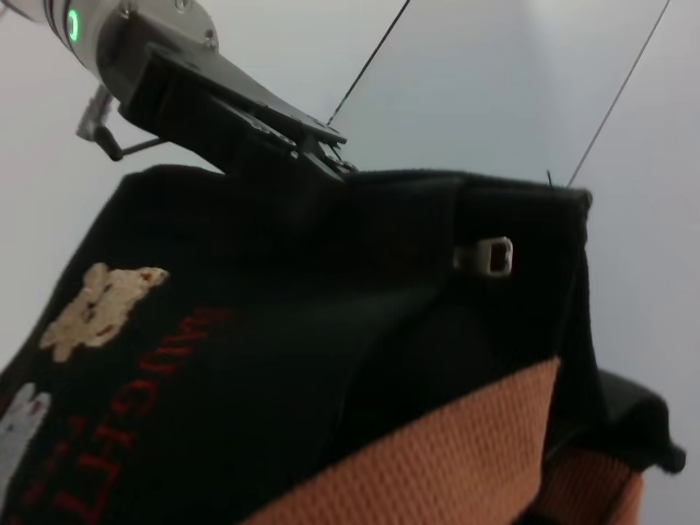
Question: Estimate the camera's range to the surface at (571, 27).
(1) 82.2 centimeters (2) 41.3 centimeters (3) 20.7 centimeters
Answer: (1) 82.2 centimeters

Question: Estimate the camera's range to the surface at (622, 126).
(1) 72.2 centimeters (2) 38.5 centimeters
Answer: (1) 72.2 centimeters

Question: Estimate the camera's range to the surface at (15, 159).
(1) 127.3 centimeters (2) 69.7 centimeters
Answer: (2) 69.7 centimeters

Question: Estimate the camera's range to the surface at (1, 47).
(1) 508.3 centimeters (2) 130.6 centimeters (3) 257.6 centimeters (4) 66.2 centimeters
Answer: (4) 66.2 centimeters

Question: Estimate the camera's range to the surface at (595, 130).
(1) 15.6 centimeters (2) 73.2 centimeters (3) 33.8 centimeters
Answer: (2) 73.2 centimeters

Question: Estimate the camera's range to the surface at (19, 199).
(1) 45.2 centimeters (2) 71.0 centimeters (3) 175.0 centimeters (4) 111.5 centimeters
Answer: (2) 71.0 centimeters

